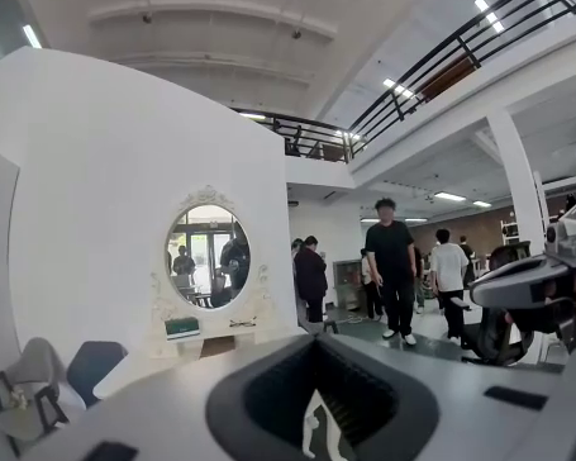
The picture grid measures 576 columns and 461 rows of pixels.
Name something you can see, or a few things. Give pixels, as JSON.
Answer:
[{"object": "oval mirror", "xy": [206, 256]}]

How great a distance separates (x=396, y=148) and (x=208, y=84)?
4.744 m

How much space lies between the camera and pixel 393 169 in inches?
100.32

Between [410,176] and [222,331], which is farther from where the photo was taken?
[410,176]

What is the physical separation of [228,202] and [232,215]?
81 millimetres

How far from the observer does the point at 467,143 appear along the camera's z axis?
199.7cm

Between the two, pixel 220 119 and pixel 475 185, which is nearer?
pixel 220 119

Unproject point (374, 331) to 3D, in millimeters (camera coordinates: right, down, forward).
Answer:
(1329, 1586, 2569)

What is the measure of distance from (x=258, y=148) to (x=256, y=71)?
4417 mm

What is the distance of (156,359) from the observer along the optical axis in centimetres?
71.8

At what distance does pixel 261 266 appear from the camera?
3.516 ft

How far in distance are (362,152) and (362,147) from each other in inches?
10.37

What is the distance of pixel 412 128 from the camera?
6.501 ft

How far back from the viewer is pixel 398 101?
2.420m

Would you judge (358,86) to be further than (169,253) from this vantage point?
Yes

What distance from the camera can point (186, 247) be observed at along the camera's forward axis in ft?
3.264

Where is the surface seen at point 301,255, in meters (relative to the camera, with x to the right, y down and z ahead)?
(0.184, 0.331, 2.536)

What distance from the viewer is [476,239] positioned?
4.366m
